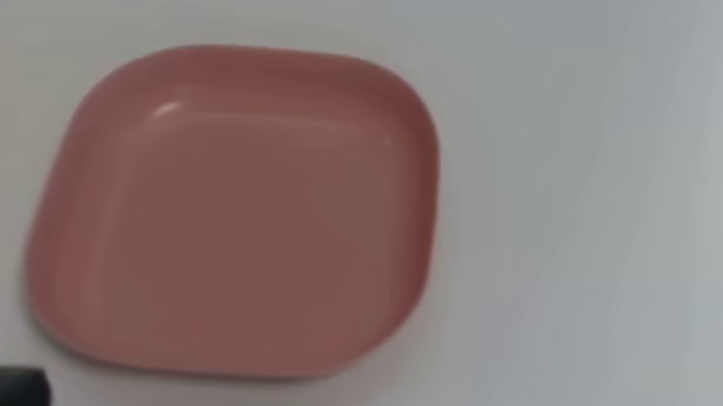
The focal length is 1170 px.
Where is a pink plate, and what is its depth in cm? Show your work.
Pixel: (236, 207)
Endpoints: (43, 197), (434, 227)
Size in pixels = √((434 - 43)² + (227 - 197)²) = 392 px
Physical size ≈ 13.5 cm
Depth = focal length × physical size / size in pixels = 1170 × 13.5 / 392 = 40.3 cm
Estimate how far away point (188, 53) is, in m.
0.45
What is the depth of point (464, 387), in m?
0.39
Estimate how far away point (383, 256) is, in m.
0.42
